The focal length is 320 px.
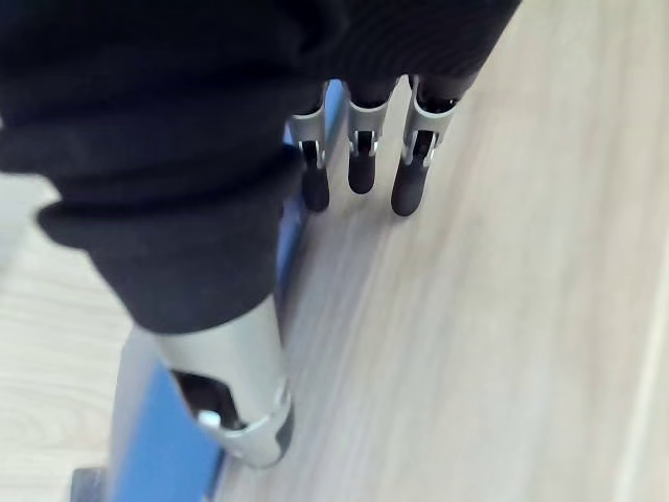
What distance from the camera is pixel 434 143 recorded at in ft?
0.416

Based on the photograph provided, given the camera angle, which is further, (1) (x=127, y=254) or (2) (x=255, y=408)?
(2) (x=255, y=408)

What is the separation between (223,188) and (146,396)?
108 mm

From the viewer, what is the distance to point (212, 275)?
5.0 centimetres

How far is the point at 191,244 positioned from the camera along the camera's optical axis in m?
0.045

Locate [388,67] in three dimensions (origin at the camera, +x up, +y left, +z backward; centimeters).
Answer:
(3.3, -1.1, -5.3)

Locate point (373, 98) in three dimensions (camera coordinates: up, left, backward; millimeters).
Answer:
(66, -20, -127)

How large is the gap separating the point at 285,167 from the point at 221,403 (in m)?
0.048

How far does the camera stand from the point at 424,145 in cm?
12.6

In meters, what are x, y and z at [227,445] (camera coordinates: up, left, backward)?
(-0.043, 0.023, -0.075)

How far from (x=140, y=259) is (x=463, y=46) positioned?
0.062 m

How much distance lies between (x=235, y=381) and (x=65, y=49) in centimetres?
5.6

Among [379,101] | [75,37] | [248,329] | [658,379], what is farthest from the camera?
[379,101]

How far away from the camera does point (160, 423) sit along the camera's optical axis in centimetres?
12.3

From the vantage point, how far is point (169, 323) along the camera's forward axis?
5.3cm

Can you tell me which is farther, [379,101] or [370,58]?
[379,101]

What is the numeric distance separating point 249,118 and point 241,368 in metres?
0.045

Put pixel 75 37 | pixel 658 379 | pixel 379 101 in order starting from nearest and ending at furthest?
1. pixel 75 37
2. pixel 658 379
3. pixel 379 101

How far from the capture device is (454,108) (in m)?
0.116

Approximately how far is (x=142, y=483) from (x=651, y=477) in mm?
170

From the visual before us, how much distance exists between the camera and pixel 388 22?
0.151 ft

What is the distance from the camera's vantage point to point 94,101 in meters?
0.037

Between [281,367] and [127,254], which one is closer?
[127,254]
